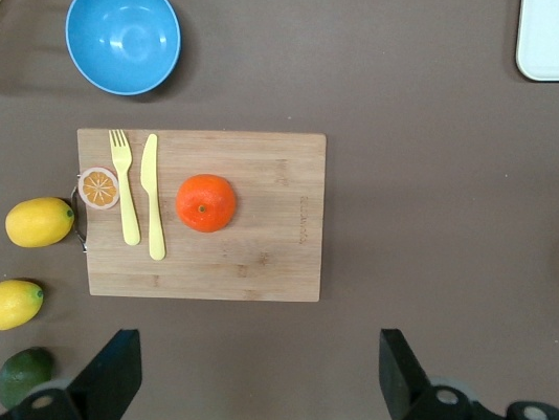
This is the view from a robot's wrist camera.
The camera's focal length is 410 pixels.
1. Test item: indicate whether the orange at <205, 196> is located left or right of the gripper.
The orange at <205, 196>? left.
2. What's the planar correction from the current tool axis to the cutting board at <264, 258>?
The gripper should go 22 mm left and 76 mm down.
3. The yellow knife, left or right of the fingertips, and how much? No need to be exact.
Something like 174 mm left.
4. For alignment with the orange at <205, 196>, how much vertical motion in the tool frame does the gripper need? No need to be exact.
Nudge it 19 mm up.
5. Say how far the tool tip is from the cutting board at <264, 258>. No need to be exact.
408 mm in a straight line.
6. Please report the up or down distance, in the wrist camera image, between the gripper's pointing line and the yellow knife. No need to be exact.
Looks like 49 mm up.
